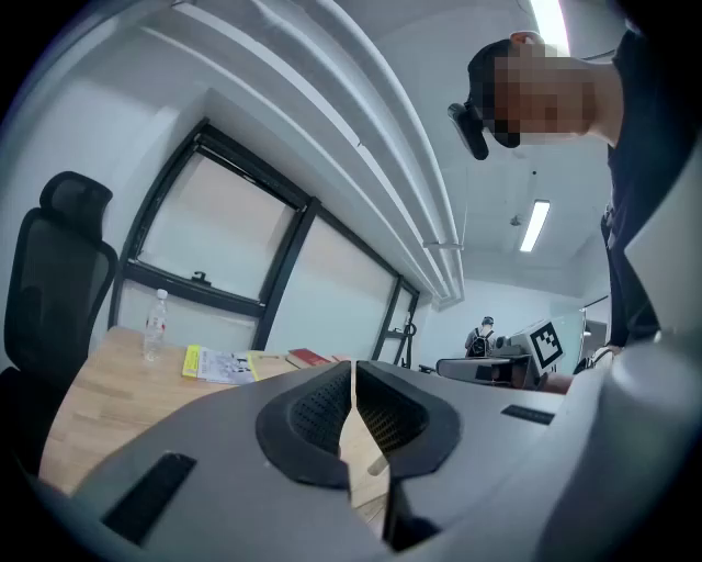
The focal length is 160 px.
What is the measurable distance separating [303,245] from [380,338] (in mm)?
1783

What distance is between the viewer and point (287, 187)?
3.435 feet

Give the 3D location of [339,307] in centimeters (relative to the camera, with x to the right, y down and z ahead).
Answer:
(-12.2, 28.1, 168.7)

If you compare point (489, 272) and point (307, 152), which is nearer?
point (307, 152)

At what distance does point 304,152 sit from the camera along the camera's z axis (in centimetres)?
80.1

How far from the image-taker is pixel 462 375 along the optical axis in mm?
185

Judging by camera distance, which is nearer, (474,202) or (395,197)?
(395,197)

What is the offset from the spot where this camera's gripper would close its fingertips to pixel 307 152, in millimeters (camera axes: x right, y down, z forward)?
(-265, -813, 706)

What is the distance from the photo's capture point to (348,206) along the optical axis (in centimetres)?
121.2

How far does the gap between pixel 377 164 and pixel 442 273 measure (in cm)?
213.6

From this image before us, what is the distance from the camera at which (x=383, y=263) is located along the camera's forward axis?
2.10 m

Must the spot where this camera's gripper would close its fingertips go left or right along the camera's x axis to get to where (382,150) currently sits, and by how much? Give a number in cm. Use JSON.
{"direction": "right", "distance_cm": 17.6}

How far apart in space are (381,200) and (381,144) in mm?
468

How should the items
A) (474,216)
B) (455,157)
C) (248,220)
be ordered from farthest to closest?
(474,216) → (455,157) → (248,220)

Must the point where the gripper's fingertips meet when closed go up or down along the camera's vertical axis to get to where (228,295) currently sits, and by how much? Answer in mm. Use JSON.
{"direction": "down", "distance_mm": 41}

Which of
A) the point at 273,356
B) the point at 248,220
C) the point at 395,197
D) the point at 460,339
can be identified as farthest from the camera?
the point at 460,339

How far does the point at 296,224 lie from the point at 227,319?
0.82m

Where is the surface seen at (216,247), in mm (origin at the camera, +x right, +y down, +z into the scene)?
(-813, -201, 830)

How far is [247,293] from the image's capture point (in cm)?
101.1

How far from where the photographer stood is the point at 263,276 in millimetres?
1081

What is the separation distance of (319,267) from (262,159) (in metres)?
0.93

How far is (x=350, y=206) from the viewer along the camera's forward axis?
3.946 feet

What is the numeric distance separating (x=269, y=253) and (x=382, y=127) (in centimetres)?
105.2

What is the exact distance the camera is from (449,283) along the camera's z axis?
2.81m

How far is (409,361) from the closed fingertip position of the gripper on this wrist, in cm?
206.6

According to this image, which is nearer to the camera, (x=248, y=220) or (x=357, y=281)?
(x=248, y=220)

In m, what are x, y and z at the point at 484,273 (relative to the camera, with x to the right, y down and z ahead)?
(3.119, -0.161, 3.281)
